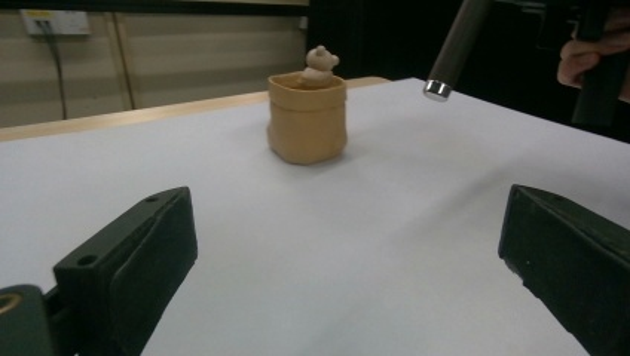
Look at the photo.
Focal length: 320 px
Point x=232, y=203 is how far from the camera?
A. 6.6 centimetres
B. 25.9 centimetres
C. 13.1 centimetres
B

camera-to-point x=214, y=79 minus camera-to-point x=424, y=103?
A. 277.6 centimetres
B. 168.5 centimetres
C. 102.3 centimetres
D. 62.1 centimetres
C

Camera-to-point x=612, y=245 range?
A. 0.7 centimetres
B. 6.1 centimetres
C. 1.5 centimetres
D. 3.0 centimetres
B

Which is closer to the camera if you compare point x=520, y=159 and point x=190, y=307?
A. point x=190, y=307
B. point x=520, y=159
A

